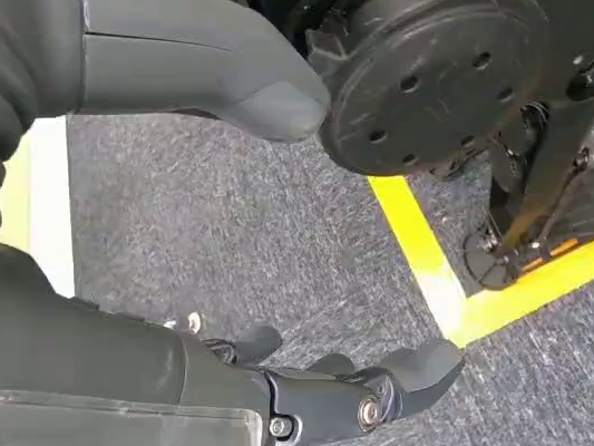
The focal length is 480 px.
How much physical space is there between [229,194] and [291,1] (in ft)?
3.01

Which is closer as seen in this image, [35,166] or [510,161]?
[510,161]

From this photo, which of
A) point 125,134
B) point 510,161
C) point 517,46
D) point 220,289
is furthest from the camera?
point 125,134

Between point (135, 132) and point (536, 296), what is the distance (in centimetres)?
119.3

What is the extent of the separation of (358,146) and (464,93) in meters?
0.06

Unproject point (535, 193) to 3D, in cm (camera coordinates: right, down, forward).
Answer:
(24.0, -3.0, 46.8)

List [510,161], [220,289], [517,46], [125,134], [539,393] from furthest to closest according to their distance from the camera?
[125,134] > [220,289] > [539,393] > [510,161] > [517,46]

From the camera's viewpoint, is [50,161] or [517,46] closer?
[517,46]

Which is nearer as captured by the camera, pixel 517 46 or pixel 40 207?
pixel 517 46

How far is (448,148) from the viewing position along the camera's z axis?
0.828ft

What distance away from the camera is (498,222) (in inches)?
22.77

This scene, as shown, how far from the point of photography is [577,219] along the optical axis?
610mm

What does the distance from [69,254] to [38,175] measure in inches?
12.32

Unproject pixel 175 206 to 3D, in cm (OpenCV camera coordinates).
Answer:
(-30.0, -4.0, 123.0)

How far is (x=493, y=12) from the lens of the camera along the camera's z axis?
7.42 inches

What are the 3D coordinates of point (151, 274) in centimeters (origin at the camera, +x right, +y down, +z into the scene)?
(-35.9, 12.9, 122.3)

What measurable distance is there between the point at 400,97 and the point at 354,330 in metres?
0.66

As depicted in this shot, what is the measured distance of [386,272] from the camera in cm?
80.9

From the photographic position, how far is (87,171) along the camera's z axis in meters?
1.56

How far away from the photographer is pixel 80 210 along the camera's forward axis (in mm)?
1521

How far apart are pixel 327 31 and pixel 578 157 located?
0.34 meters

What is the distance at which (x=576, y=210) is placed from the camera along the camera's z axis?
615 mm

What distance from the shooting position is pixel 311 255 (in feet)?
3.01
